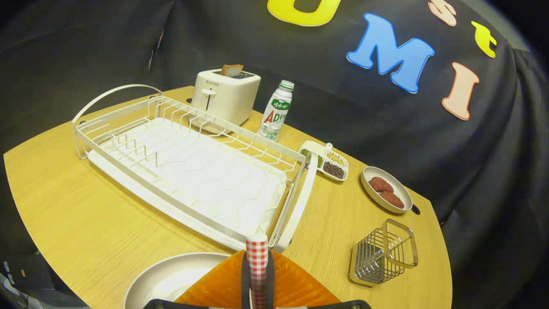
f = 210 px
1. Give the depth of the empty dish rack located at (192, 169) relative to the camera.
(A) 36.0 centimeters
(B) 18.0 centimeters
A
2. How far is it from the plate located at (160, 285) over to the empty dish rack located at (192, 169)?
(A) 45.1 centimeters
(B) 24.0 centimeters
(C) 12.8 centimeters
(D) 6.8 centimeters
B
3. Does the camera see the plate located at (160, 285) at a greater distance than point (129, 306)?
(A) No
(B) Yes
B
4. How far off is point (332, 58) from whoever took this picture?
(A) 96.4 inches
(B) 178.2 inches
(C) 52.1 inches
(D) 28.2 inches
D
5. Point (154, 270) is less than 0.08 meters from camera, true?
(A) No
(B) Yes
A
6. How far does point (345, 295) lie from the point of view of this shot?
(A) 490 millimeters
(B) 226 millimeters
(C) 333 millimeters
B
